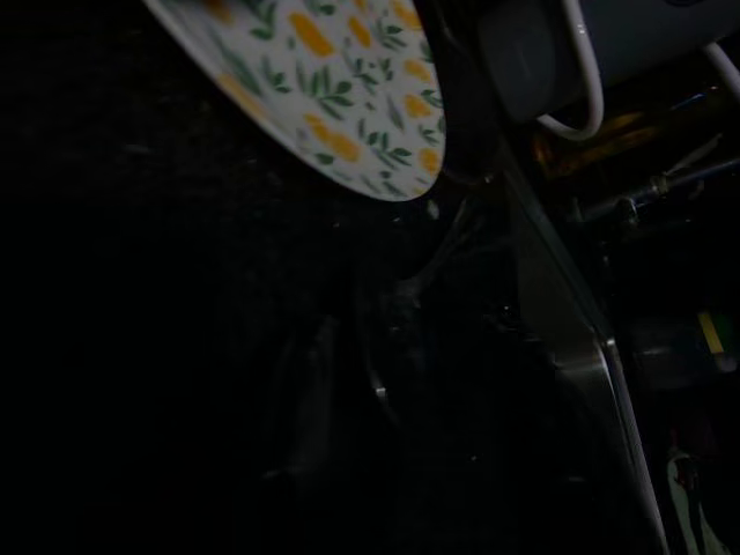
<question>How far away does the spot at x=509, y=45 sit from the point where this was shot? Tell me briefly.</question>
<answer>I'd say 399 millimetres.</answer>
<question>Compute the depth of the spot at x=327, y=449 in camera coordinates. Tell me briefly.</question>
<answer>I'd estimate 84 millimetres.</answer>
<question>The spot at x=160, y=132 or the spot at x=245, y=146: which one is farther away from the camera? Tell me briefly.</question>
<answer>I'd go with the spot at x=245, y=146.</answer>
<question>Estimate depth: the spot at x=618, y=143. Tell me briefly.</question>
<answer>I'd say 484 millimetres.</answer>
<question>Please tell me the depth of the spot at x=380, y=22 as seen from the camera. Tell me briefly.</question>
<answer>The spot at x=380, y=22 sits about 221 millimetres away.</answer>
